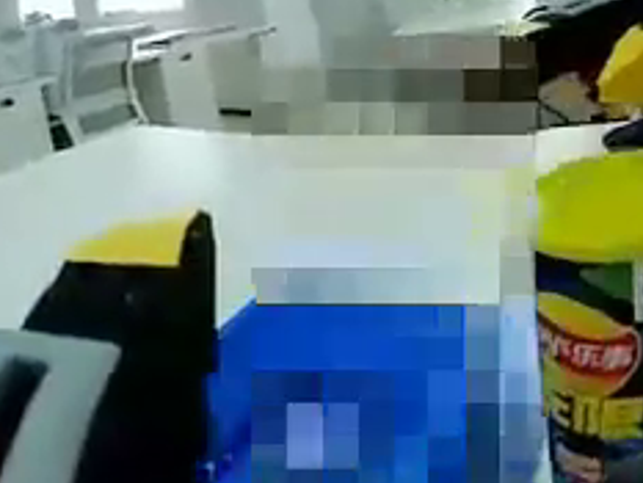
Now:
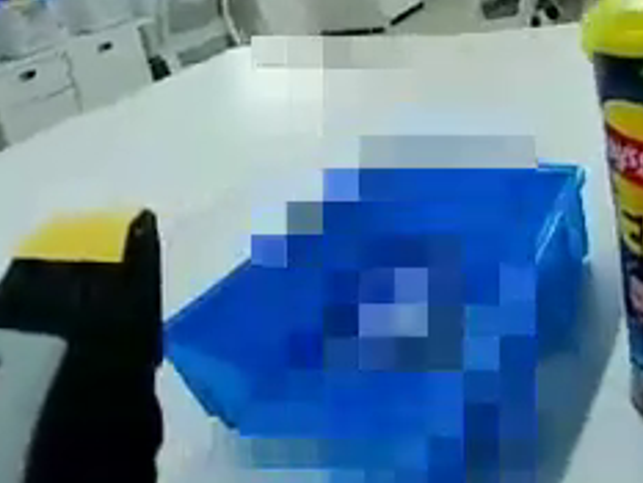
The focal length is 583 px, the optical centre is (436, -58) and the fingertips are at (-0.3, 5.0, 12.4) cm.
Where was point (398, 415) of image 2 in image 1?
out of view
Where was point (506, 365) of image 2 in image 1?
out of view
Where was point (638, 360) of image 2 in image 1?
out of view
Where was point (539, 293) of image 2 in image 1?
[465, 440]
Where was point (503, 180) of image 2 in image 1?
[431, 316]
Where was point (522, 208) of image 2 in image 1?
[450, 346]
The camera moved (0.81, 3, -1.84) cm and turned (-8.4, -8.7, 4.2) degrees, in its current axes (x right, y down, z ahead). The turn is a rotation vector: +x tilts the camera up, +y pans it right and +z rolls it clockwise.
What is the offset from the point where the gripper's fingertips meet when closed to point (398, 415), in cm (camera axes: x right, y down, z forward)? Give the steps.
Same point in image 1: out of view, so can't triangulate
Depth ≈ 18.0 cm
Right of the camera ≈ -1.5 cm
Down from the camera ≈ 19.4 cm
From the fingertips = (right, down, depth) − fingertips = (-1.5, 19.4, 18.0) − (-0.3, 5.0, 12.4) = (-1.2, 14.4, 5.6) cm
Is that point where the fingertips would close? no
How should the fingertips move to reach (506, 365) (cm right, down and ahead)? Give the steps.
Same point in image 1: out of view, so can't triangulate
Depth ≈ 21.4 cm
Right of the camera ≈ 3.2 cm
Down from the camera ≈ 19.4 cm
From the fingertips = (right, down, depth) − fingertips = (3.2, 19.4, 21.4) − (-0.3, 5.0, 12.4) = (3.5, 14.4, 9.0) cm
Is that point where the fingertips would close? no
